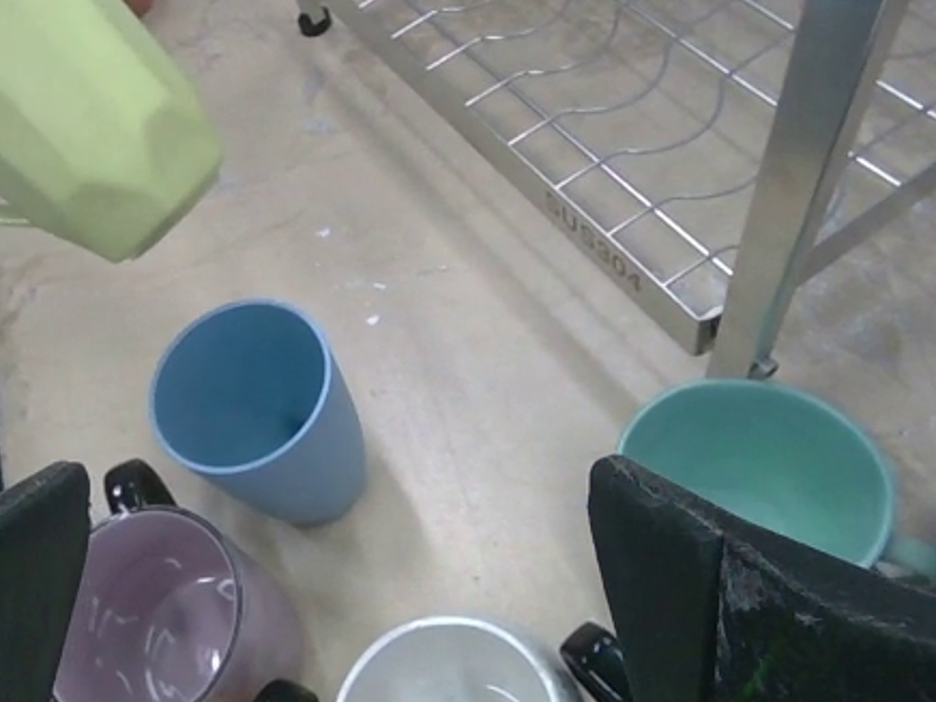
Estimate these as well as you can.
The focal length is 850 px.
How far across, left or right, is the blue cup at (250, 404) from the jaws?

For the blue cup at (250, 404): 0.043 metres to the left.

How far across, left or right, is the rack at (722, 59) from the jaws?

For the rack: 0.217 metres to the right.

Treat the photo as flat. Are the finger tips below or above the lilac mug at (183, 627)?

The finger tips appear above the lilac mug at (183, 627) in the photo.

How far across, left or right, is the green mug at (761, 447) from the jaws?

For the green mug at (761, 447): 0.171 metres to the right.

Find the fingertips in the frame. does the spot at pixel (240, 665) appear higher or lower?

In the frame, the spot at pixel (240, 665) appears lower than the fingertips.

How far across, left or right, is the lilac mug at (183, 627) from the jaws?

For the lilac mug at (183, 627): 0.074 metres to the left.

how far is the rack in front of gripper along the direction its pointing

About 0.360 metres.

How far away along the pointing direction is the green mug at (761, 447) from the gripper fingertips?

Estimated 0.111 metres.

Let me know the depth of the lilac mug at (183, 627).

It's roughly 0.397 metres from the lens.

